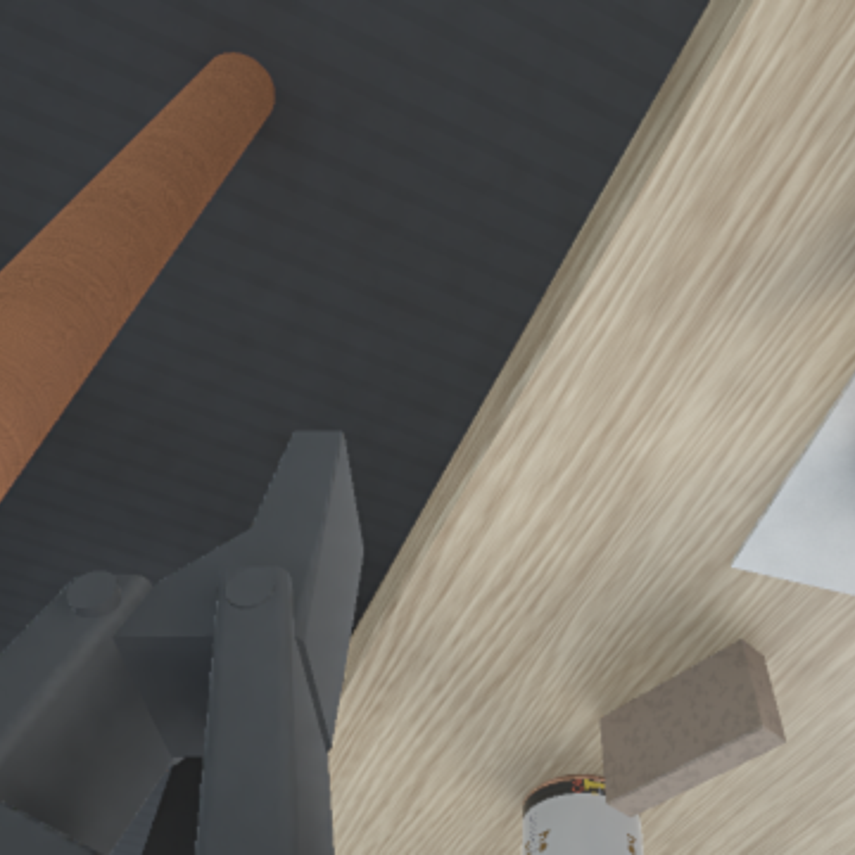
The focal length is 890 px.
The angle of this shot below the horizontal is 52°.
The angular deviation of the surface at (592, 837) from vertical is 0°.
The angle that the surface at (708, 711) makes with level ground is 90°.
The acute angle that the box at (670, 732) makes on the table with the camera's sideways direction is 49°.
